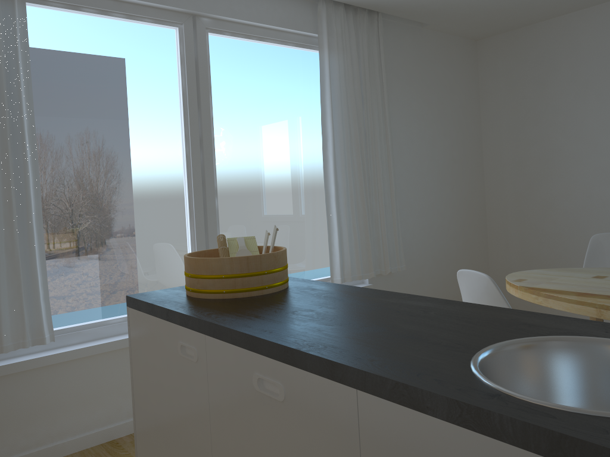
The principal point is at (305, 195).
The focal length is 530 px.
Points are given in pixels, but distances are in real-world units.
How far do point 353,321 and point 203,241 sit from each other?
6.98 ft

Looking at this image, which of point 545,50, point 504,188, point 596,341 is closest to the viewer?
point 596,341

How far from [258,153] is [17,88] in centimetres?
155

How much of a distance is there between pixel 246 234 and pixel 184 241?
46cm

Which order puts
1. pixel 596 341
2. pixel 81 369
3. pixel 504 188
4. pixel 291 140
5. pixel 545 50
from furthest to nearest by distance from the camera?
pixel 504 188 > pixel 545 50 > pixel 291 140 > pixel 81 369 > pixel 596 341

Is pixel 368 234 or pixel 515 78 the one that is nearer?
pixel 368 234

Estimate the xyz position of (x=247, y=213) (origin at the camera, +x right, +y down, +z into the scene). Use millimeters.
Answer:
(-392, 127, 3591)

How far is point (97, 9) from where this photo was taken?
299cm

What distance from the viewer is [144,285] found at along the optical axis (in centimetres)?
313

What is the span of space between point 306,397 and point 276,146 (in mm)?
2766

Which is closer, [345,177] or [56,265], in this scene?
[56,265]

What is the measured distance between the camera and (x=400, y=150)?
4.46 metres

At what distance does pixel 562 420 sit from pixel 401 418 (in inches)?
10.7

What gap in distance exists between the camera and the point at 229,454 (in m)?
1.39

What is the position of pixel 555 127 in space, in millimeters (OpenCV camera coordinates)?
(2215, -599, 4661)

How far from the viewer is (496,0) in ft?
13.4

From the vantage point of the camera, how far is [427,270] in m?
4.63

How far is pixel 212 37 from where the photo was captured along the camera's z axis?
3.47 m

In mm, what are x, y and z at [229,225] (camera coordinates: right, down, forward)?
(-500, 203, 3502)

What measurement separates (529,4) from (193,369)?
400 cm

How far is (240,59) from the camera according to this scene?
3601mm

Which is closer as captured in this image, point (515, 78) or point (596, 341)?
point (596, 341)

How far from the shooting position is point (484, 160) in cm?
523
